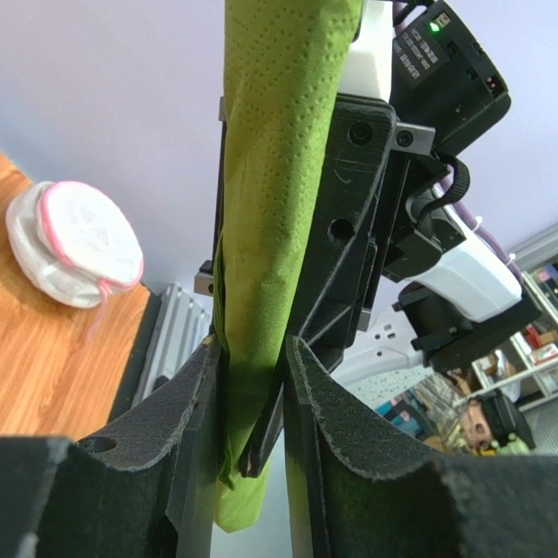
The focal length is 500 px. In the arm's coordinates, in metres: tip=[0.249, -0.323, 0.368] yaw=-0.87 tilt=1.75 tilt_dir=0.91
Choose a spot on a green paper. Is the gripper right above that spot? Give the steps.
Green paper: pixel (288, 37)
Going straight down, the gripper lands: left of the image
Gap right in the image ≈ -0.062 m, after correcting for the viewing angle (in raw pixels, the point is right of the landing spot)
Gap up in the image ≈ -0.026 m
Image right, in the arm's axes = (cos(yaw), sin(yaw)) = (cos(-0.87), sin(-0.87)) = (0.645, -0.764)
Image up, in the arm's axes = (-sin(yaw), cos(yaw)) = (0.764, 0.645)
Move = gap right * image right + gap up * image up = -0.062 * (0.645, -0.764) + (-0.026) * (0.764, 0.645) = (-0.060, 0.031) m
Target = tip + move = (0.249, -0.323) + (-0.060, 0.031) = (0.189, -0.292) m
Length of the move = sqrt((-0.060)^2 + 0.031^2) = 0.068 m
Lined up (within 0.02 m)? 0.068 >= 0.02, so no
